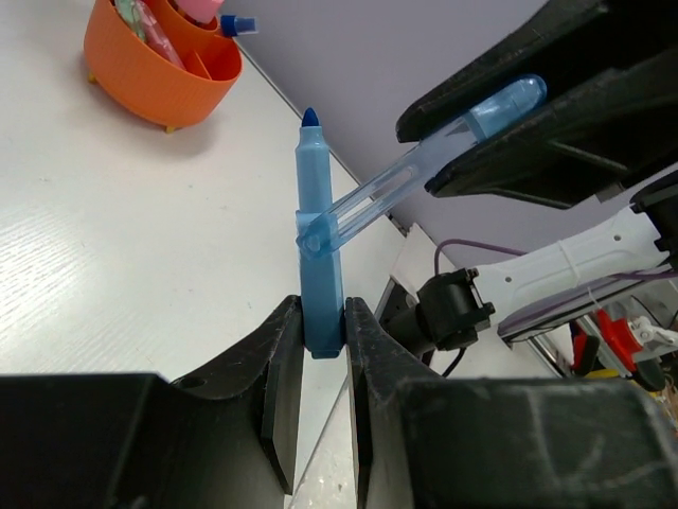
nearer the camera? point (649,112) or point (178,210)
Point (649,112).

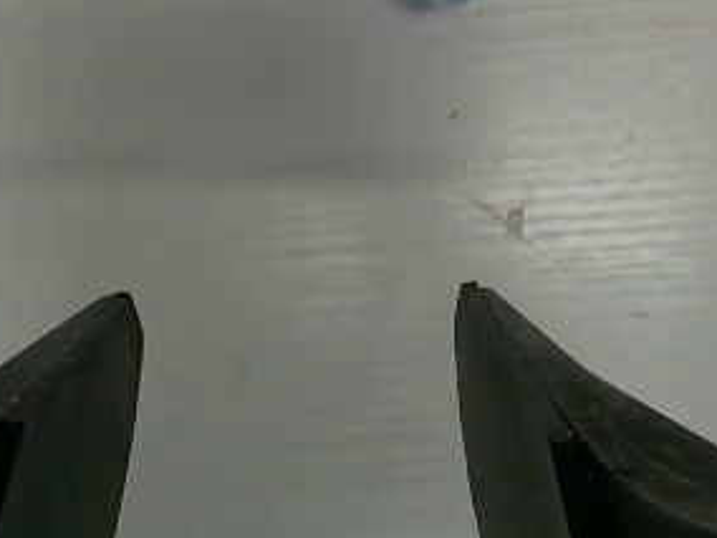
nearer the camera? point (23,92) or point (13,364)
Point (13,364).

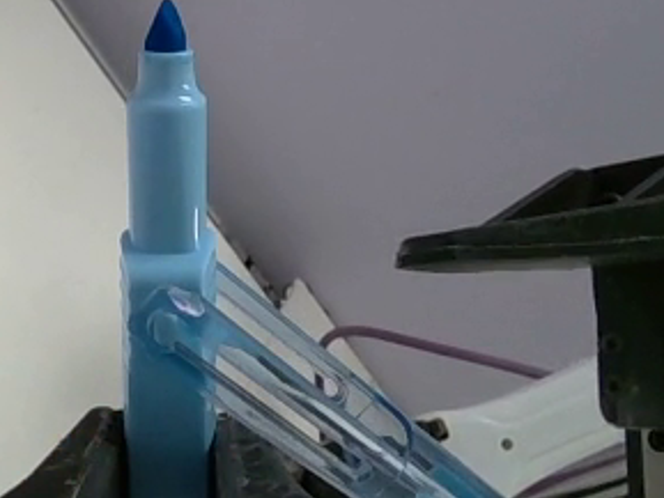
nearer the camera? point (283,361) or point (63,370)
Point (283,361).

